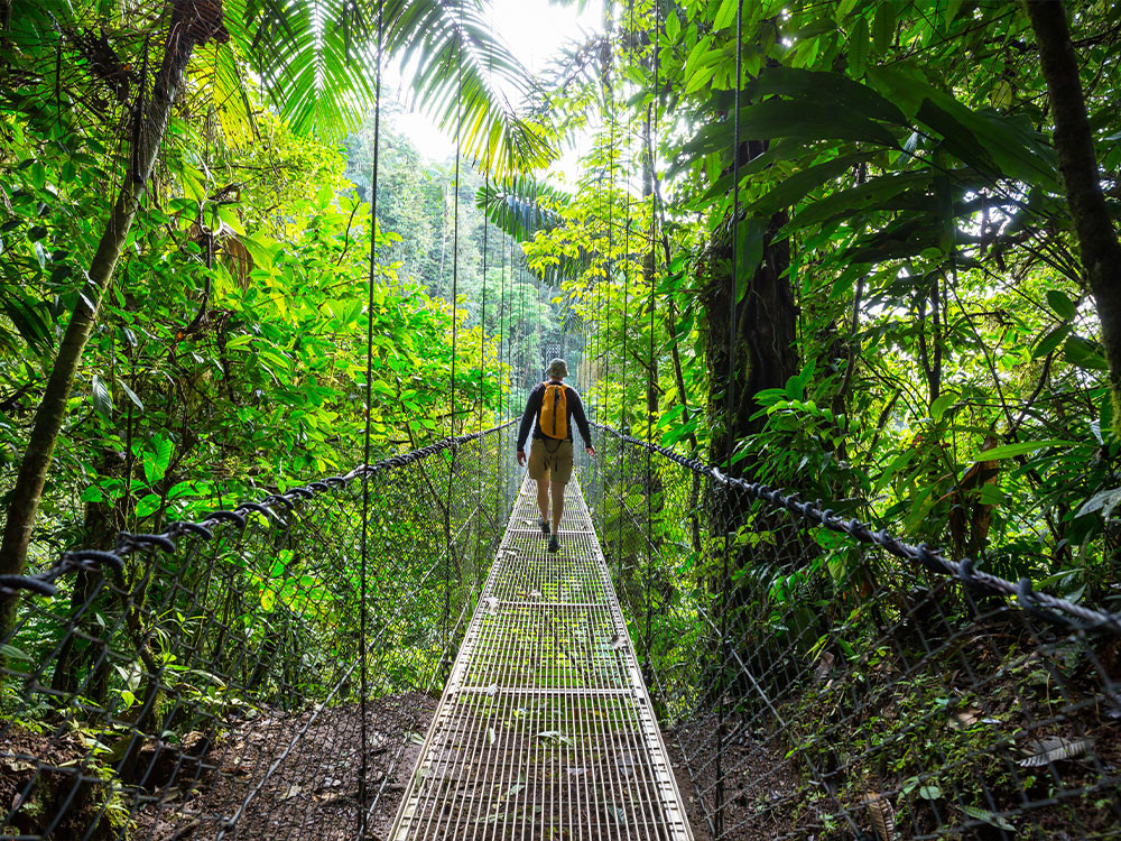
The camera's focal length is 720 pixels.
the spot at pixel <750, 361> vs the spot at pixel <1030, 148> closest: spot at pixel <1030, 148>
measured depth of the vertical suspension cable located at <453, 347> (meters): 3.94
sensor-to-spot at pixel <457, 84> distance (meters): 3.92
